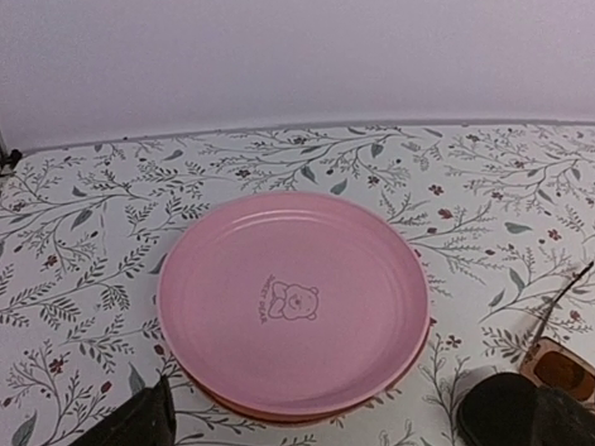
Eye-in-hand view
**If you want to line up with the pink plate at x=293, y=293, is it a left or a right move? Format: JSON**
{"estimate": "left"}

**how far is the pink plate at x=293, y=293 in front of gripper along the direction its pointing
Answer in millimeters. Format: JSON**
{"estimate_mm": 198}

